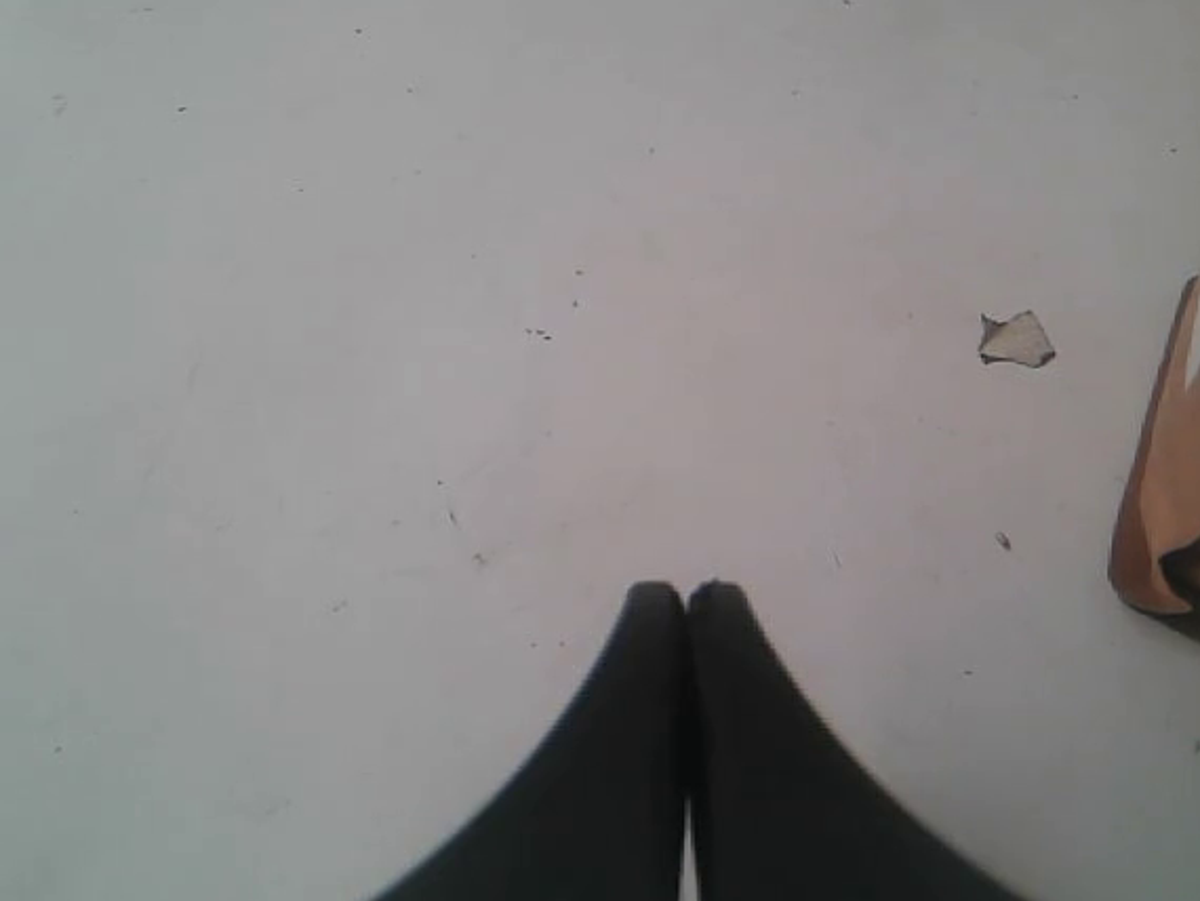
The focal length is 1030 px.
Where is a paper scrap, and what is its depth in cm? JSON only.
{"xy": [1015, 337], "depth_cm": 27.8}
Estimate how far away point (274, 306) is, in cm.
31.1
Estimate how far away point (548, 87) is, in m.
0.38
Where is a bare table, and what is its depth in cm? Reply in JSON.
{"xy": [424, 241], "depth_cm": 32.7}
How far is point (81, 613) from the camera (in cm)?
24.3
